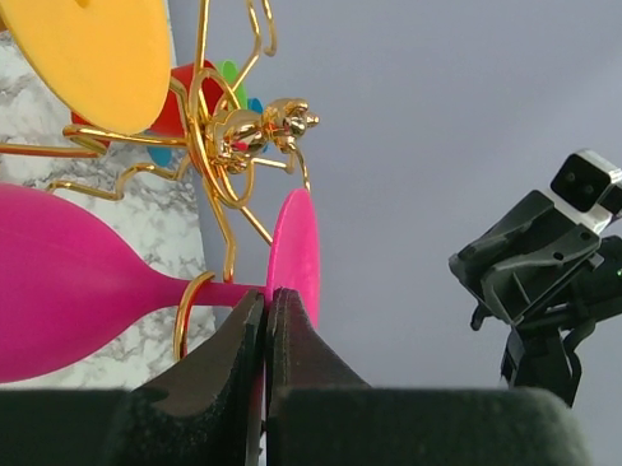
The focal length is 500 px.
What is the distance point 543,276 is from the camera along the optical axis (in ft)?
1.319

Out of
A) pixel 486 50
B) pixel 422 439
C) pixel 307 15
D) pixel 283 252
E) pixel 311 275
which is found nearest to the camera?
pixel 422 439

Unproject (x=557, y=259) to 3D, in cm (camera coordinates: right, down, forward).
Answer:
(19.6, 2.1, 40.1)

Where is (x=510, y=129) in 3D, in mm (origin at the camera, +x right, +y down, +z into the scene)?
(311, -162, 787)

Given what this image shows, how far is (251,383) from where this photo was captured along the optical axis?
79 millimetres

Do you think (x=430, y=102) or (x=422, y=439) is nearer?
(x=422, y=439)

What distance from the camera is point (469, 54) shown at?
0.795 m

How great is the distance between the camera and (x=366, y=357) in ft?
2.847

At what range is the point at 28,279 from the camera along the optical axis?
15.8cm

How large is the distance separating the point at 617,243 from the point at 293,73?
577mm

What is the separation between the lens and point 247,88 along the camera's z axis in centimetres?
88.1

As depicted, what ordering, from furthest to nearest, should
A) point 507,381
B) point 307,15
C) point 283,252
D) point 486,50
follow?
point 307,15 → point 486,50 → point 507,381 → point 283,252

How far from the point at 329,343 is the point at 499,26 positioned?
1.921 feet

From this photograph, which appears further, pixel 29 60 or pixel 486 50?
pixel 486 50

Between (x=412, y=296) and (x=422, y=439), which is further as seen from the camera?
(x=412, y=296)

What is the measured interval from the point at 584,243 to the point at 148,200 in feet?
1.821

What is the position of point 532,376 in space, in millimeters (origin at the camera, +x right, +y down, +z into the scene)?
(213, 138, 486)

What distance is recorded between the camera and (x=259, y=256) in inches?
35.06

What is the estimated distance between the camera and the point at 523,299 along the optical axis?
0.403 metres

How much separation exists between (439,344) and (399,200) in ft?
0.818

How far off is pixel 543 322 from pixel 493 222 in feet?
1.124

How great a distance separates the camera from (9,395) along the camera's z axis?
0.033 metres

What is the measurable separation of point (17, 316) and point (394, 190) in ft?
2.379
